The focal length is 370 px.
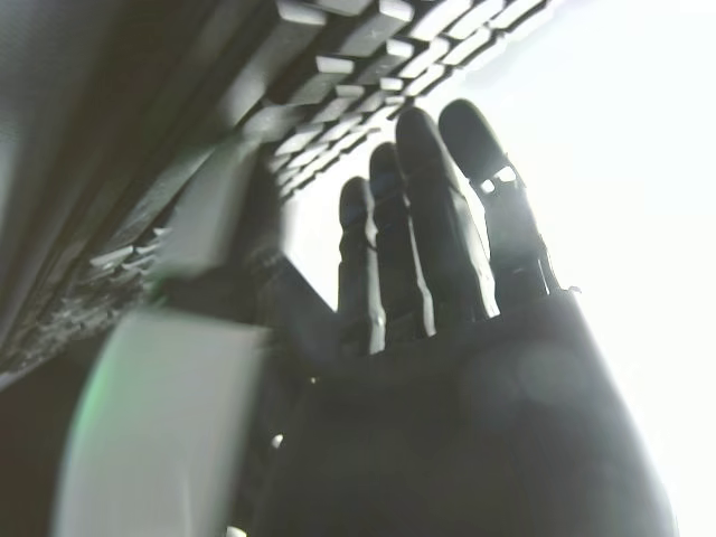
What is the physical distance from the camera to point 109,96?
0.076m

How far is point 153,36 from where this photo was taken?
0.064 metres

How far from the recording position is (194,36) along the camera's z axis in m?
0.063

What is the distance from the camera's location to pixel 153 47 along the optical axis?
0.216 ft

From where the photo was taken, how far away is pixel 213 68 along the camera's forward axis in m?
0.071

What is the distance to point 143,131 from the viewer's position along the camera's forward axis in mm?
81

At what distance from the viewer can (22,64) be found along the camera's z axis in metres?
0.060
